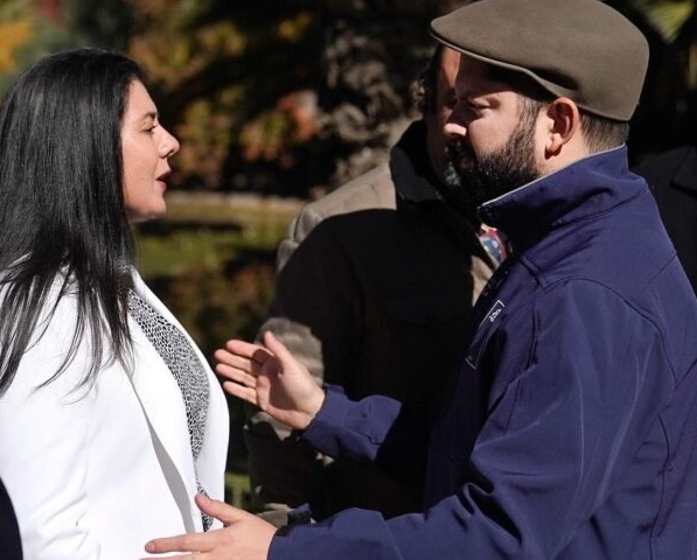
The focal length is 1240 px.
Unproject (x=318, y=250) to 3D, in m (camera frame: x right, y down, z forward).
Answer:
(-0.07, -0.07, 2.92)

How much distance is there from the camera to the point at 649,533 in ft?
7.05

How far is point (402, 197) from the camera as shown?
2831mm

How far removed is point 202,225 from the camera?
20217 millimetres

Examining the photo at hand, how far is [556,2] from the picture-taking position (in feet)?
7.28

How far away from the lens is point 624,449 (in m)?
2.07

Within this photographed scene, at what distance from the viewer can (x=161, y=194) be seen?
2.44 m

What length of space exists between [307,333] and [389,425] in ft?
1.28

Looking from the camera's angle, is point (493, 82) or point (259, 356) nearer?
point (493, 82)

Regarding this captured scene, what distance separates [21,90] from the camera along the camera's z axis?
234cm

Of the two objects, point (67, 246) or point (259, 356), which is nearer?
point (67, 246)

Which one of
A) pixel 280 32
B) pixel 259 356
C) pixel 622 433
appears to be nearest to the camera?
pixel 622 433

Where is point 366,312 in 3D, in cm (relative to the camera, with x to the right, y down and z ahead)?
(4, 7, 290)

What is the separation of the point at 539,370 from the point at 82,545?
32.3 inches

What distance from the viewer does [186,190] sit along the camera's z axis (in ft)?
83.6

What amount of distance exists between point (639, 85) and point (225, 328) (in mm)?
8564

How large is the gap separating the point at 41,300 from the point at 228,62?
12444 millimetres

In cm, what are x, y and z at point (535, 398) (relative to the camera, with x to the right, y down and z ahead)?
(30, 19, 198)

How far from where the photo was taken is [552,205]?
2181 millimetres

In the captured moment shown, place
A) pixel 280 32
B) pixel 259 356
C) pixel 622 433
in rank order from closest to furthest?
pixel 622 433 < pixel 259 356 < pixel 280 32

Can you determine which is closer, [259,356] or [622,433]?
[622,433]

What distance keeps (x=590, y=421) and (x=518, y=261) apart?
14.1 inches

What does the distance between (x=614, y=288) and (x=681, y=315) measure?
179 millimetres
